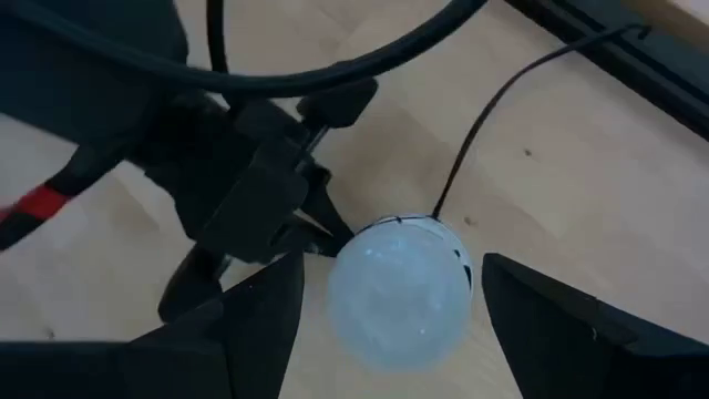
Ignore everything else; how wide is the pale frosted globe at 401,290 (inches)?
2.3
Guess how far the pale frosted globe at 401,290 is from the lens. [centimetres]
14.1
